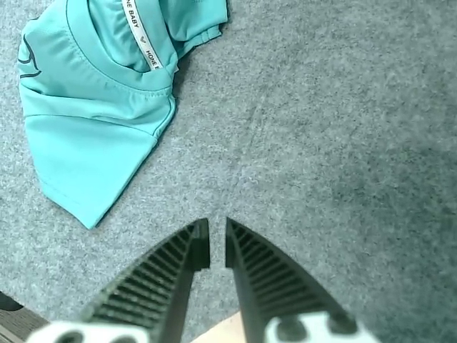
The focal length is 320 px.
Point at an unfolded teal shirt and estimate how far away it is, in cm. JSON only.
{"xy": [93, 108], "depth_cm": 29.5}
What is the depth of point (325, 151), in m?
0.257
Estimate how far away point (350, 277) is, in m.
0.236
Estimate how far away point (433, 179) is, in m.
0.236
